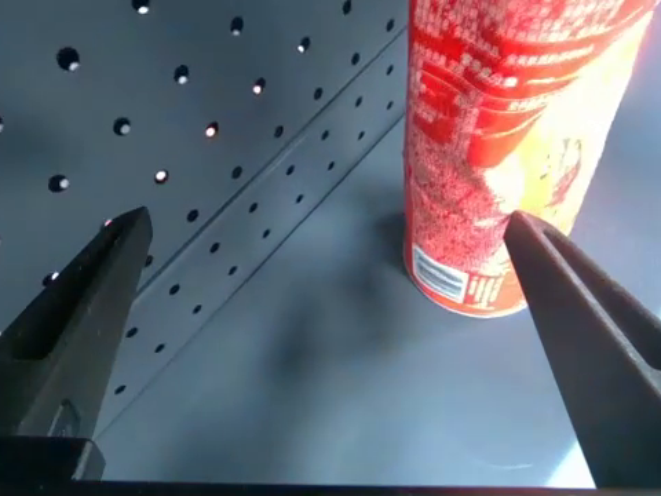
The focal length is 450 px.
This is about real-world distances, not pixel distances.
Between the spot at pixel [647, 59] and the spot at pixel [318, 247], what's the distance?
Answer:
8.2 inches.
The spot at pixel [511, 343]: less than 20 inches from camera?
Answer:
Yes.
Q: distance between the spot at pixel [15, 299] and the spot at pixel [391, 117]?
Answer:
7.8 inches.
